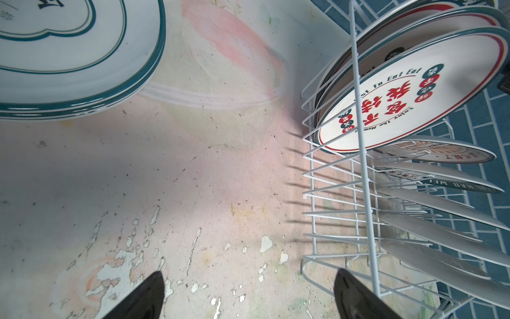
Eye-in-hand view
Q: lateral offset of the small plate near 427,81 from the end effector's fingertips. Give it in cm.
21.5 cm right.
how far ahead of the gripper tips is the small plate near 427,81 along its axis
Give it in cm.
17.1 cm.
Please tell me how far I should go up or down in the end effector's frame to center on the small plate near 427,81. Give it in cm.
8.5 cm up.
